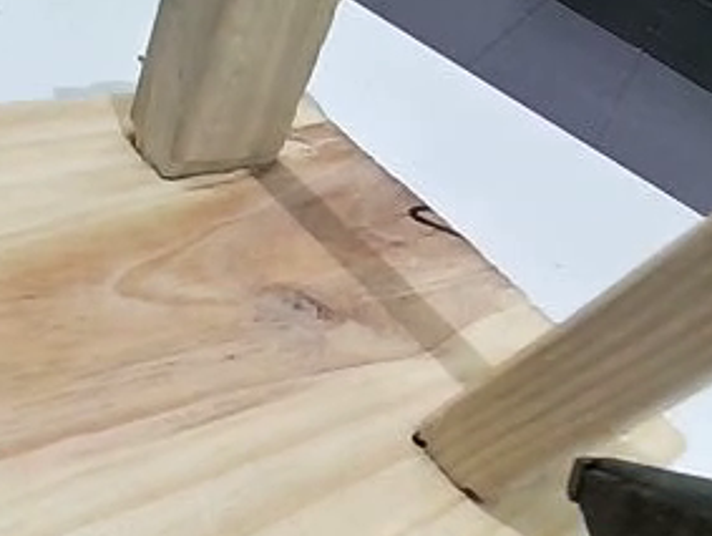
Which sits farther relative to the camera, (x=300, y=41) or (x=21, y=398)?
(x=300, y=41)

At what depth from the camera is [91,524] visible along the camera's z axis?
10.1 cm

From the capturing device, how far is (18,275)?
133 mm

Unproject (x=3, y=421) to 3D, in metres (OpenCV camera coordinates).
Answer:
(-0.053, 0.022, 0.107)

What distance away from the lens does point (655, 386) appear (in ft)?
0.403

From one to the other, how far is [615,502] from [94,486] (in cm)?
7.0

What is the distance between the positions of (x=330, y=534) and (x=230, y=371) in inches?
1.44

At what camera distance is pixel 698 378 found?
121 millimetres

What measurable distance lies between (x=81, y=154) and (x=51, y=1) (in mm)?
115

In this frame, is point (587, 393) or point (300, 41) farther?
point (300, 41)

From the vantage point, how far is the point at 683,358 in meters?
0.120

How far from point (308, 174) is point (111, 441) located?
0.358 ft

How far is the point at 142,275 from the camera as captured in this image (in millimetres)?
148

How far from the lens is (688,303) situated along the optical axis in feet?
0.386

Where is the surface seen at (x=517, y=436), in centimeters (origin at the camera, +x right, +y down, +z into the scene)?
(2.7, 2.9, 13.4)

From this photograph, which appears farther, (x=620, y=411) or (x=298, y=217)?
(x=298, y=217)

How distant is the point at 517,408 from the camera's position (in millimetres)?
133

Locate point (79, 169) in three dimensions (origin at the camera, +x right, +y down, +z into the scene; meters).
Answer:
(-0.060, -0.022, 0.166)

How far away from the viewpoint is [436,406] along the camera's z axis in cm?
15.6

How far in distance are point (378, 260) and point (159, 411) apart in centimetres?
8.1

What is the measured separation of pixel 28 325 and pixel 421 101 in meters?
0.237
